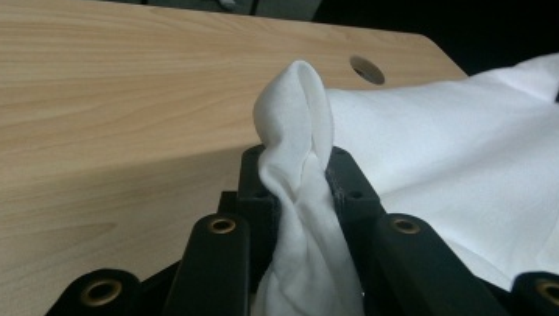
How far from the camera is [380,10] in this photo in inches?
48.68

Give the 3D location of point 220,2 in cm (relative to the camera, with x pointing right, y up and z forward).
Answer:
(-28.1, 73.4, 158.3)

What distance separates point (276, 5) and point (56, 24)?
5.859ft

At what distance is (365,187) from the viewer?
0.286 feet

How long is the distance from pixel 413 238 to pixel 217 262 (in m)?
0.039

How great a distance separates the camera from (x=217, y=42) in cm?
30.7

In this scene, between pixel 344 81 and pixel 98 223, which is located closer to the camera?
pixel 98 223

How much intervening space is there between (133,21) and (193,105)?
0.098 metres

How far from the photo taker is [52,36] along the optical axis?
0.225 metres

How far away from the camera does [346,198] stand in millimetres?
82

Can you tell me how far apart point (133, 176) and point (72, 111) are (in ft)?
0.187

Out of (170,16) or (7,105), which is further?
(170,16)

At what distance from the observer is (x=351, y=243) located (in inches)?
3.23

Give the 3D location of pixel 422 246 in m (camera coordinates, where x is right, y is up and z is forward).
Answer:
(0.028, -0.017, 0.067)

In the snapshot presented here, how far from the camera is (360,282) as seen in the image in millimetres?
80

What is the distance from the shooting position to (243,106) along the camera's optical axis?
267mm

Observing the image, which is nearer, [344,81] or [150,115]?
[150,115]

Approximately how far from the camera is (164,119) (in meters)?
0.224

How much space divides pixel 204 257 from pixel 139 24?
26.9 centimetres

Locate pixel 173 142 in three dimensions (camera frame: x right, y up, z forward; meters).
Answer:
(-0.069, 0.010, 0.215)

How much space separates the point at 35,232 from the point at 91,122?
74mm

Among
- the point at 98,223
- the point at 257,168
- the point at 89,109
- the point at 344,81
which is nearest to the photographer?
the point at 257,168

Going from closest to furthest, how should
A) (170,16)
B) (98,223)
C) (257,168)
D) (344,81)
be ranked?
1. (257,168)
2. (98,223)
3. (170,16)
4. (344,81)
